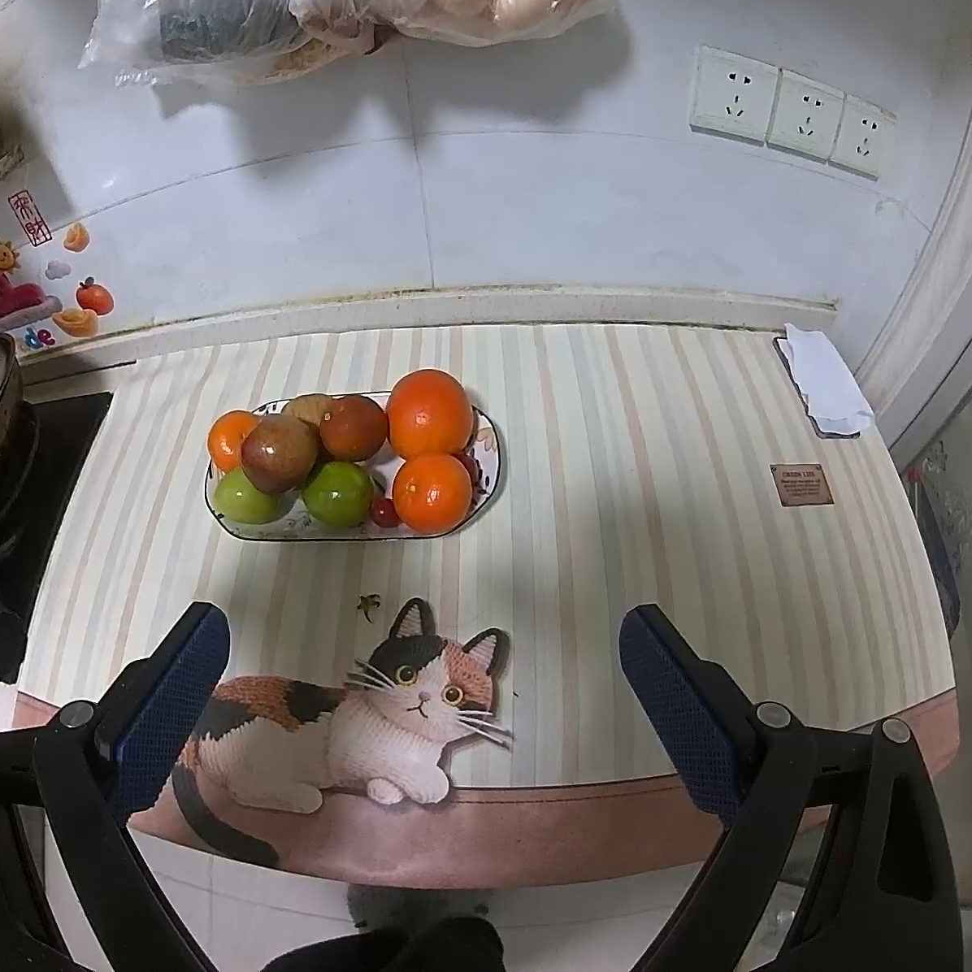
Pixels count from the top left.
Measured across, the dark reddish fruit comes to 5.4 centimetres.
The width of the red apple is 5.7 centimetres.
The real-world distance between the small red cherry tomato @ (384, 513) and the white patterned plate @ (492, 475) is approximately 9.5 centimetres.
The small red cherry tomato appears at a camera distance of 40.5 centimetres.
